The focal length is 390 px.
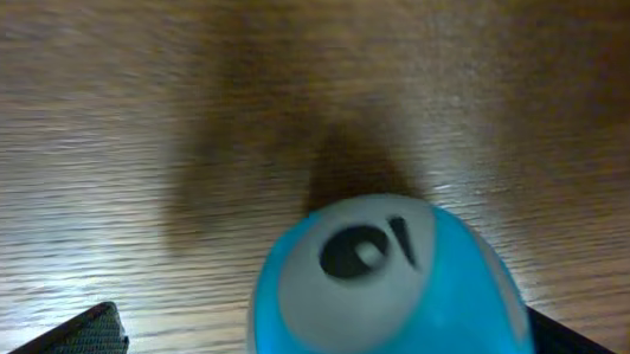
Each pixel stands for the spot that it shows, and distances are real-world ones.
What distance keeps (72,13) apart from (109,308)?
6.9 cm

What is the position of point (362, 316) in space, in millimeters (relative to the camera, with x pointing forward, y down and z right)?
(66, 24, 8)

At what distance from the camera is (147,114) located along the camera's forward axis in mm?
96

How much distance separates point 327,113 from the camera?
9.9cm

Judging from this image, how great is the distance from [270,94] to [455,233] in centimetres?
5.4

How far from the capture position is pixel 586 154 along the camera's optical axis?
0.108 metres

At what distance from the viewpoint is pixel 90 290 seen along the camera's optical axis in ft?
0.372

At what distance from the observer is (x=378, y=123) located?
10.1 centimetres

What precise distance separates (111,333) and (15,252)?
0.045 metres

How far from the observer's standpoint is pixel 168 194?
0.104m

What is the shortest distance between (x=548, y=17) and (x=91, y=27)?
0.356 ft

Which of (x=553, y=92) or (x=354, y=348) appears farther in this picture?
(x=553, y=92)

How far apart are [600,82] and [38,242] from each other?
159 millimetres

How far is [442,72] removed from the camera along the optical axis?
0.097 metres

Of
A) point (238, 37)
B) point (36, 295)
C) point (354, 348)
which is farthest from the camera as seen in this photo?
point (36, 295)

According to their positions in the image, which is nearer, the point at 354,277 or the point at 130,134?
the point at 354,277

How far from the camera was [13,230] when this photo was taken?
0.345ft

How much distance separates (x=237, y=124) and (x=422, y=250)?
5.5cm

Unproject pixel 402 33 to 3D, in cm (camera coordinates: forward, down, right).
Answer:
(9.3, -3.4, 2.1)

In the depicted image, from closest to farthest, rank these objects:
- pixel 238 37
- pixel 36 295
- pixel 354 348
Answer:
pixel 354 348 → pixel 238 37 → pixel 36 295

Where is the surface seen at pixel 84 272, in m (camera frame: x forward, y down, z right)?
(0.111, 0.028, -0.068)

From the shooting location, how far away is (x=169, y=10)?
8.8cm

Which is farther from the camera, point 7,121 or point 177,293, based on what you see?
point 177,293
